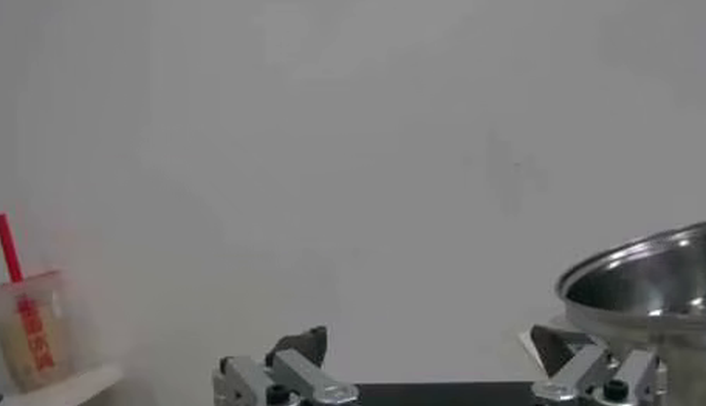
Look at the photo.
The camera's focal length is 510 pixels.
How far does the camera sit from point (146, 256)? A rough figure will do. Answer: Roughly 72 centimeters from the viewpoint.
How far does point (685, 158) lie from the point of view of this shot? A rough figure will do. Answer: The camera is 60 centimeters from point (685, 158).
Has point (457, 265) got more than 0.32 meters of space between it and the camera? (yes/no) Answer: yes
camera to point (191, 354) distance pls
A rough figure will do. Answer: Roughly 71 centimeters from the viewpoint.
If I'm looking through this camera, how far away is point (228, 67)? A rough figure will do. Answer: Roughly 69 centimeters.
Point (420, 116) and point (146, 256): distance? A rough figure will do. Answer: Close to 41 centimeters.
